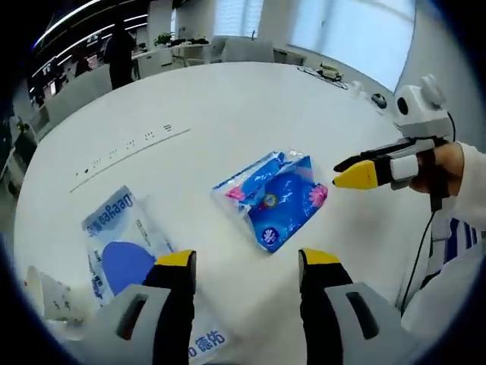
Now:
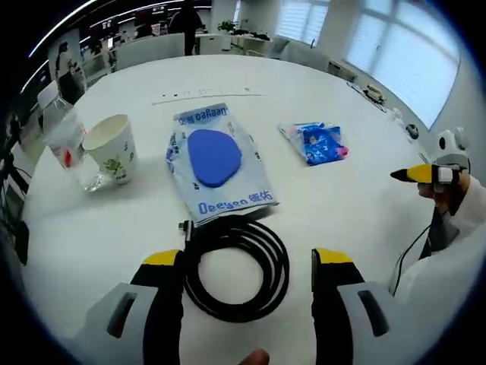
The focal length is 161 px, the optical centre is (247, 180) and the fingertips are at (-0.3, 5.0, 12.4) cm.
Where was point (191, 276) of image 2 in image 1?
out of view
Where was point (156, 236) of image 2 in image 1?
out of view
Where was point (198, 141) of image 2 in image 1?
[113, 263]
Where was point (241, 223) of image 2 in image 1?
out of view
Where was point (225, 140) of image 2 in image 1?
[140, 255]
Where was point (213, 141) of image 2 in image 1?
[128, 259]
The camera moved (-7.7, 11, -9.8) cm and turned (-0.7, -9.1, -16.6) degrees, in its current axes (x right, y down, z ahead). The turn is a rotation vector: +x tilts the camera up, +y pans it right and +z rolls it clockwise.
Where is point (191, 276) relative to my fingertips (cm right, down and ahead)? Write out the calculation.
Match in image 1: out of view, so can't triangulate
Depth ≈ 12.6 cm
Right of the camera ≈ -5.3 cm
Down from the camera ≈ 9.1 cm
From the fingertips = (right, down, depth) − fingertips = (-5.3, 9.1, 12.6) − (-0.3, 5.0, 12.4) = (-5.0, 4.1, 0.2) cm
Between the fingers? no
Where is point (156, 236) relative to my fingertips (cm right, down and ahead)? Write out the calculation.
Match in image 1: out of view, so can't triangulate
Depth ≈ 15.4 cm
Right of the camera ≈ -10.4 cm
Down from the camera ≈ 6.4 cm
From the fingertips = (right, down, depth) − fingertips = (-10.4, 6.4, 15.4) − (-0.3, 5.0, 12.4) = (-10.1, 1.4, 3.0) cm
Between the fingers? no
